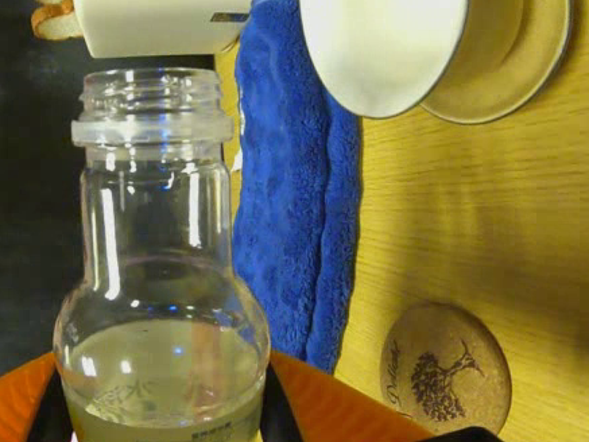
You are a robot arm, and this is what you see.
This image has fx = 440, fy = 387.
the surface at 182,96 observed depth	90 mm
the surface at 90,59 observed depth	421 mm
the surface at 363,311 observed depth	250 mm
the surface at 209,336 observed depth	101 mm
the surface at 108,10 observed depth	255 mm
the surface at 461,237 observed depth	178 mm
